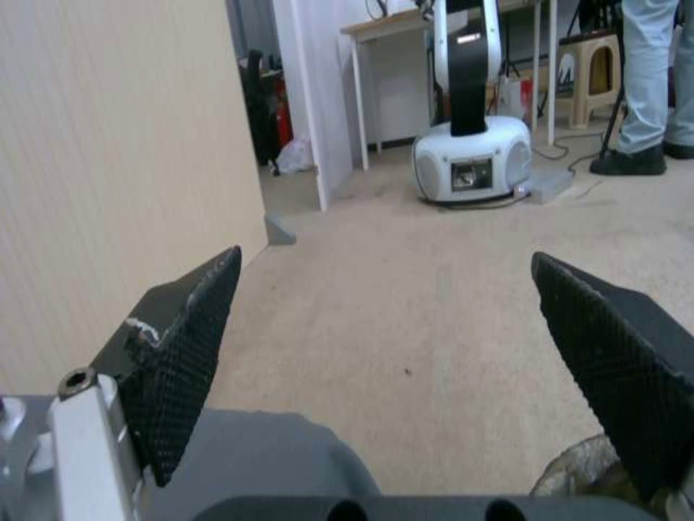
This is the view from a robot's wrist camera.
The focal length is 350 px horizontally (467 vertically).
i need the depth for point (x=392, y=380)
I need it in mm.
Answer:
about 777mm
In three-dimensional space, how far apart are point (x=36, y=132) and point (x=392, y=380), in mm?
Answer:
about 887mm
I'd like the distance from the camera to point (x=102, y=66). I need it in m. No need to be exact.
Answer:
about 0.92m
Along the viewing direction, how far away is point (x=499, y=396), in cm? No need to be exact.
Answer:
about 68cm
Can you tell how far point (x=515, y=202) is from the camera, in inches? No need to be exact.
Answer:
about 59in
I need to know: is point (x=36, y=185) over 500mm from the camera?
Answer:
yes
